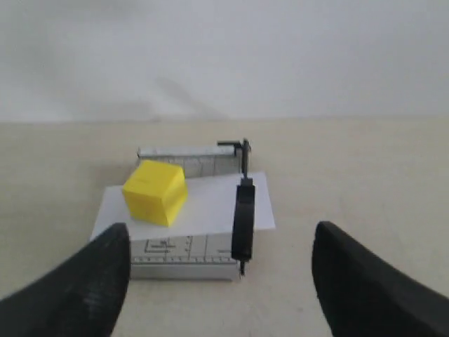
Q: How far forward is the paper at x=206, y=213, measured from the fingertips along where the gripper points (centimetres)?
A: Still 32.6 centimetres.
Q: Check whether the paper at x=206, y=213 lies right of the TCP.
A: No
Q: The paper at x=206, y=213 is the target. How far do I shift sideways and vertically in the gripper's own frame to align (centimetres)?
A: It's 2.0 centimetres left and 17.8 centimetres down.
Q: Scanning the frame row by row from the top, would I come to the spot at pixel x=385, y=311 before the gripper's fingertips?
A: No.
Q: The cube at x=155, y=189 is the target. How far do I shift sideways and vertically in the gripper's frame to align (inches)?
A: Go 3.3 inches left and 5.0 inches down.
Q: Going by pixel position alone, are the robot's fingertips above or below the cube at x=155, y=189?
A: In the picture, the robot's fingertips are below the cube at x=155, y=189.
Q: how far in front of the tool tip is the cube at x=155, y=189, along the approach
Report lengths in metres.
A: Estimated 0.301 metres.
